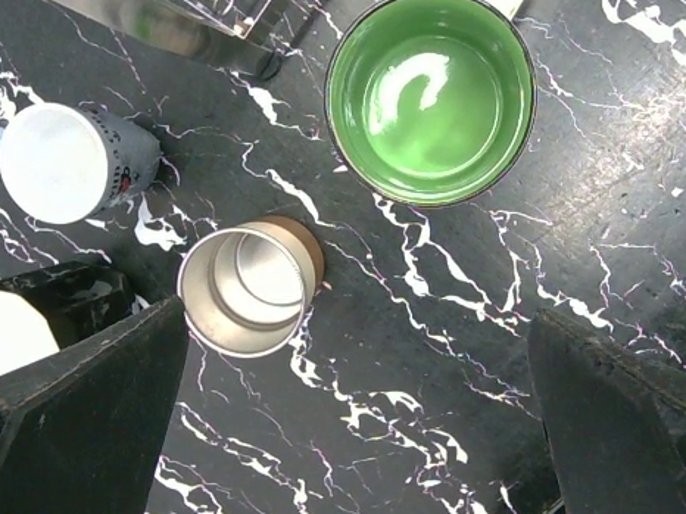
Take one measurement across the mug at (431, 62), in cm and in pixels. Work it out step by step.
Actual span ≈ 9.3 cm
Edge pixels: (336, 50), (533, 75)
Span in pixels = √((533 - 336)² + (75 - 50)²) = 199 px
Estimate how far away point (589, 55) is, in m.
0.36
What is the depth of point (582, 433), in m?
0.11
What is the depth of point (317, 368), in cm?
42.5
